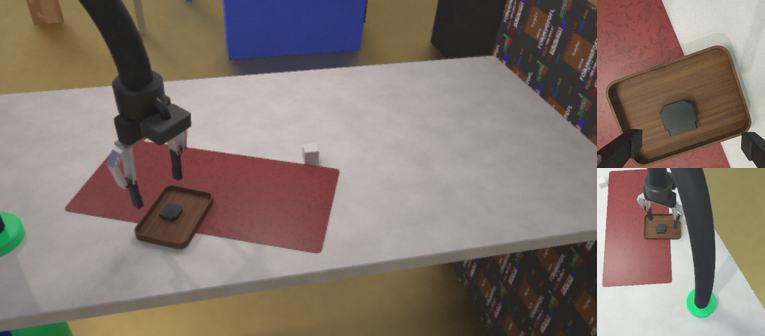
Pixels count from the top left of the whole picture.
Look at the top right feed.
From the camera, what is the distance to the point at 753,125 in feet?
0.662

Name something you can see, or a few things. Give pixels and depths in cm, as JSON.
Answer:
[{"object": "plug", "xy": [679, 117], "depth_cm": 19.2}, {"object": "tray", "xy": [675, 84], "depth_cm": 20.1}]

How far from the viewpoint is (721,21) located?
0.649 ft

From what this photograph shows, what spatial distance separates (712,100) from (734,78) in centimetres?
3.2

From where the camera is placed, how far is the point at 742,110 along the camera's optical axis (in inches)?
7.77

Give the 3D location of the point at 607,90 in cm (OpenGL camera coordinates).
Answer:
(-7.2, -0.7, -19.5)

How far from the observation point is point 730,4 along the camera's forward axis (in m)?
0.196

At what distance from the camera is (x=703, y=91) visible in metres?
0.199

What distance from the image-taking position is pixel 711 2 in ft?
0.648

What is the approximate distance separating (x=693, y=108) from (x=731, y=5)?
11.0 centimetres

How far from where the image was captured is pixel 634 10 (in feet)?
0.666

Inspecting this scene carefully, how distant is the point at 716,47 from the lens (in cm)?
18.4

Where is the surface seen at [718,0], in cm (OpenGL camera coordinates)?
(3.8, 8.4, -19.7)
